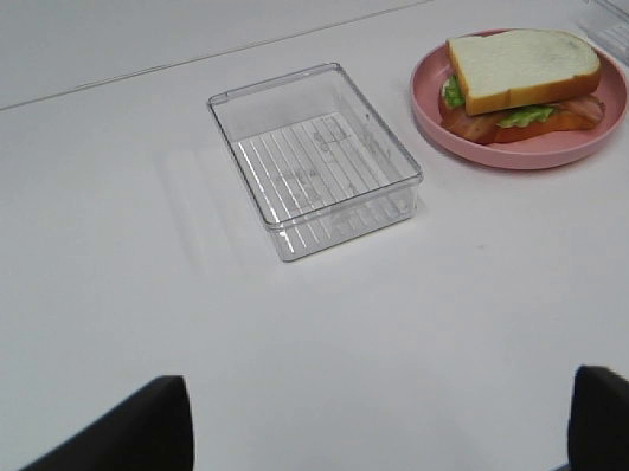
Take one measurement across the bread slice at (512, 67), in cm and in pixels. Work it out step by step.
Real size ≈ 13.2 cm
Endpoints: (458, 77), (596, 54)
Apparent size = sqrt((596 - 458)^2 + (77 - 54)^2) = 140 px
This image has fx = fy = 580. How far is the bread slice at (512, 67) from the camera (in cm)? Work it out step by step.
Distance = focal length * real size / apparent size = 580 * 13.2 / 140 = 54.7 cm
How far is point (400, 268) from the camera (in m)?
0.46
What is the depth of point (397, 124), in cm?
58.5
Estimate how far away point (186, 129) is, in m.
0.59
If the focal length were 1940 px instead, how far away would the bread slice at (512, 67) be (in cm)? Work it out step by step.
Distance = focal length * real size / apparent size = 1940 * 13.2 / 140 = 182.9 cm
